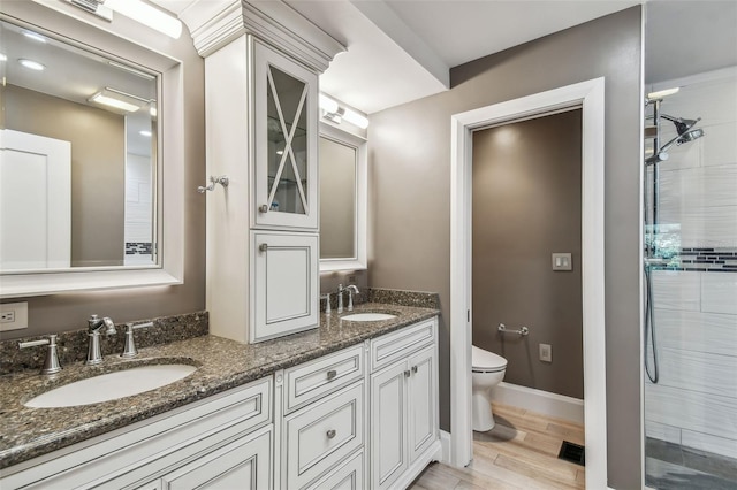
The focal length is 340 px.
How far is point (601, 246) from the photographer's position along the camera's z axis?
5.25 feet

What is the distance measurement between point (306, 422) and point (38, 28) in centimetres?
159

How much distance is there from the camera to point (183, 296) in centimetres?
142

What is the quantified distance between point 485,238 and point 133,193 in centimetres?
250

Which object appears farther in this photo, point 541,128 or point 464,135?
point 541,128

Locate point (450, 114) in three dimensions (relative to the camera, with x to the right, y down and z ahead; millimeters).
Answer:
(499, -792, 2074)

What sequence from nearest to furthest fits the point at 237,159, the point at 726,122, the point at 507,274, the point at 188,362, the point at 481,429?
1. the point at 188,362
2. the point at 237,159
3. the point at 726,122
4. the point at 481,429
5. the point at 507,274

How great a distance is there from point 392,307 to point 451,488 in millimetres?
1006

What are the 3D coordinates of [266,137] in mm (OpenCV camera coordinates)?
(-417, -441, 1401)

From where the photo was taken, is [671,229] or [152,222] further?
[671,229]

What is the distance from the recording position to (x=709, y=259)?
189 centimetres

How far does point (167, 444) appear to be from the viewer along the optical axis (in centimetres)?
84

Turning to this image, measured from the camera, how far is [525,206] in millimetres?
2719

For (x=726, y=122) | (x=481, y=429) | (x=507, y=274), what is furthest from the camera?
(x=507, y=274)

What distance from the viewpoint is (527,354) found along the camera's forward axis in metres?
2.68

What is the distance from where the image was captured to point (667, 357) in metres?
1.91

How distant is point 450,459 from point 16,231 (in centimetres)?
225

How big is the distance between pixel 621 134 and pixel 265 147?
1597mm

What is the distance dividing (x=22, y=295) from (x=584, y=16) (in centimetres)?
249

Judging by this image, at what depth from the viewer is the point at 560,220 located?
2.56 meters

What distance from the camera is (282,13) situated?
138 centimetres

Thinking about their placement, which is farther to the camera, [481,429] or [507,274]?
[507,274]

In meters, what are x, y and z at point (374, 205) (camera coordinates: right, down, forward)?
(0.04, -0.28, 2.41)
